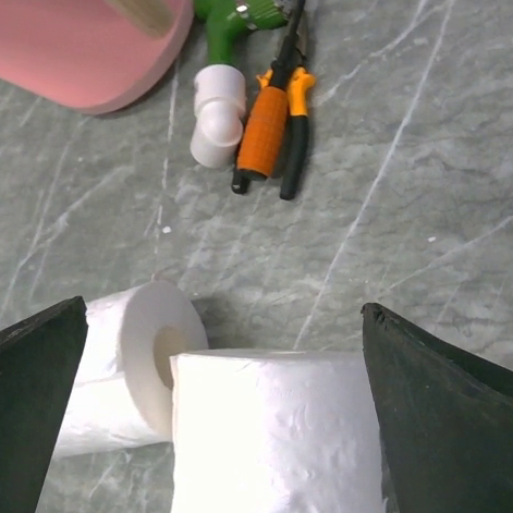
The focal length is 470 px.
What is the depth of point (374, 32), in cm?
33.4
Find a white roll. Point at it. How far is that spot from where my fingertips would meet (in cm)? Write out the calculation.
Where the fingertips would meet: pixel (220, 312), depth ≈ 14.9 cm
White roll: pixel (144, 320), depth ≈ 29.1 cm
Forward = object depth - fingertip depth = 29.1 - 14.9 = 14.2 cm
Right of the fingertips ≈ -5.2 cm
Down from the fingertips ≈ 2.3 cm
Total distance = sqrt(forward^2 + right^2 + down^2) = sqrt(14.2^2 + (-5.2)^2 + 2.3^2) = 15.3 cm
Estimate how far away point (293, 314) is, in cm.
32.9
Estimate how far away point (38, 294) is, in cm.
44.5
